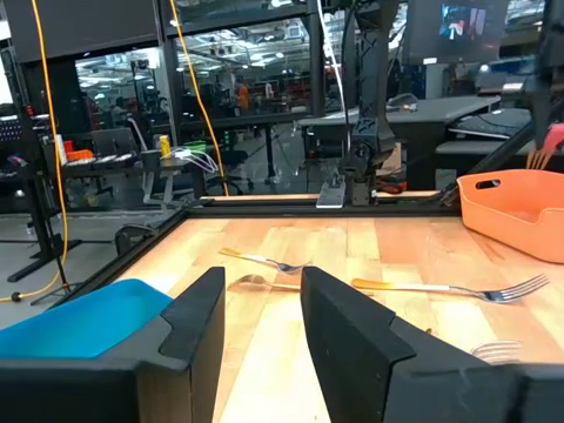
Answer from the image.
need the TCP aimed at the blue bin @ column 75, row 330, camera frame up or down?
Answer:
down
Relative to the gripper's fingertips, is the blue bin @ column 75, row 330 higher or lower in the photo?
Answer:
lower
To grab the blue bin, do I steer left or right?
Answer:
left
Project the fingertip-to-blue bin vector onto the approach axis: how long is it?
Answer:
0.251 m
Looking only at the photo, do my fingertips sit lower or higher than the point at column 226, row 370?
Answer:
higher
